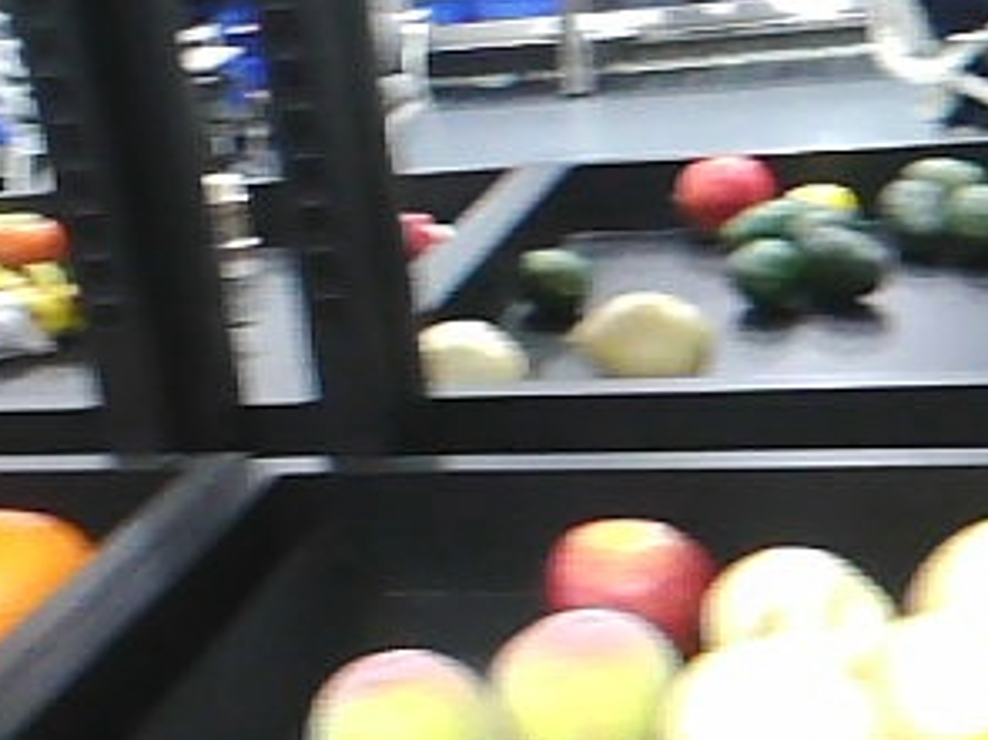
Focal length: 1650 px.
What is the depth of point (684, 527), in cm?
84.2
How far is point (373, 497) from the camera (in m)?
0.88
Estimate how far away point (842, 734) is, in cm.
59.3
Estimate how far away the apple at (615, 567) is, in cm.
75.0
